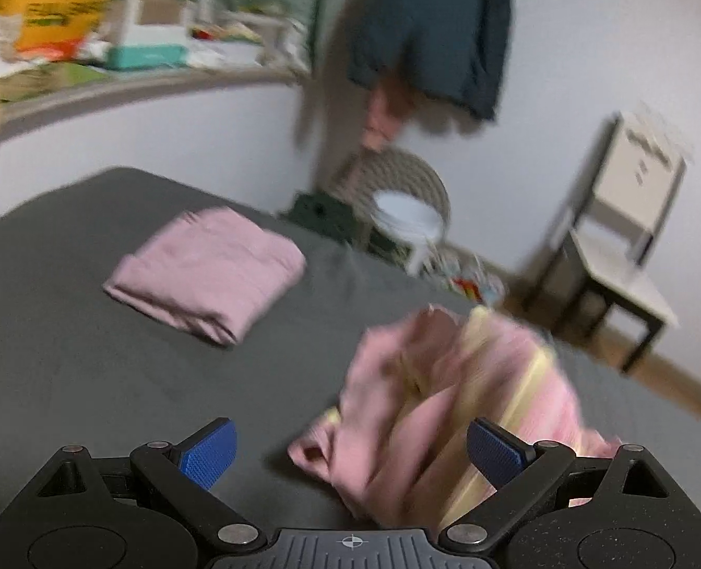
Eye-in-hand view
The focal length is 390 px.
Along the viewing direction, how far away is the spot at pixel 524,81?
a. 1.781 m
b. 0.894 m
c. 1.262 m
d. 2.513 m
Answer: c
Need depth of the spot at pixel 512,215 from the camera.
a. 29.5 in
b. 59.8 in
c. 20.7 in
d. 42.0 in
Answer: b
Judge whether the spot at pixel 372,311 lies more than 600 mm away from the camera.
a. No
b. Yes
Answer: a
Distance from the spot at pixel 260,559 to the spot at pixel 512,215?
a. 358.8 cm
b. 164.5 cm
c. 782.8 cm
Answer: b
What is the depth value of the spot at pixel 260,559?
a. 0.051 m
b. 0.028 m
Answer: a
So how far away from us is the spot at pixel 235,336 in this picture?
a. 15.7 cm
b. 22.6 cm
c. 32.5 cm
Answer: c
